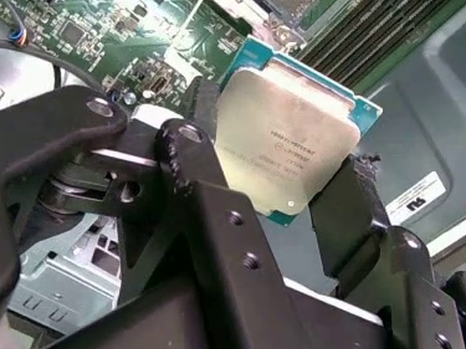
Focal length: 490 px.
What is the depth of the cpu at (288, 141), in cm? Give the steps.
Real size ≈ 4.2 cm
Edges: (217, 101), (337, 169)
Size in pixels = √((337 − 217)² + (169 − 101)²) = 138 px
Depth = focal length × real size ÷ size in pixels = 490 × 4.2 ÷ 138 = 14.9 cm
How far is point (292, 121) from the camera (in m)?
0.14
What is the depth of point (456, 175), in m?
0.22
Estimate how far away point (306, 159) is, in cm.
14.9
